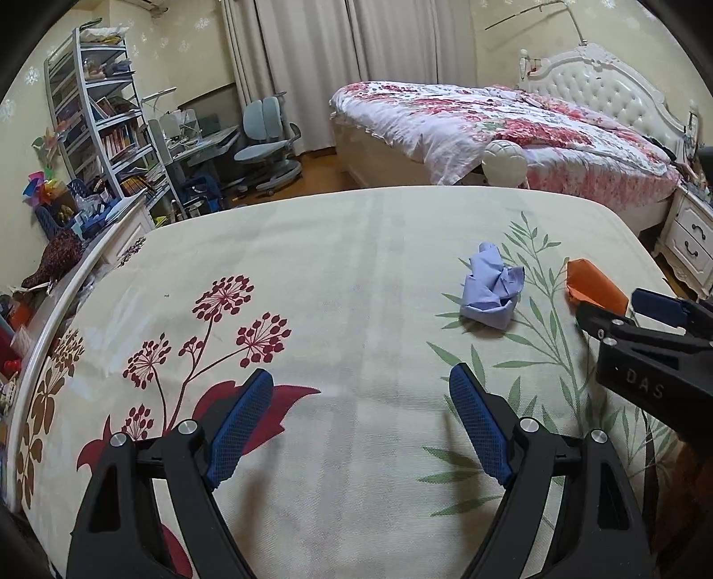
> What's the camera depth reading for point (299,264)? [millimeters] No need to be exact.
218
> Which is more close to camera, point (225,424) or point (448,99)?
point (225,424)
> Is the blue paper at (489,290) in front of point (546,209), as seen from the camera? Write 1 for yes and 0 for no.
1
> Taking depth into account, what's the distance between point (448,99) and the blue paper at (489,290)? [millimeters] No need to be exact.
1187
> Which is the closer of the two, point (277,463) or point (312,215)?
point (277,463)
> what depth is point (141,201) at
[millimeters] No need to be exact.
864
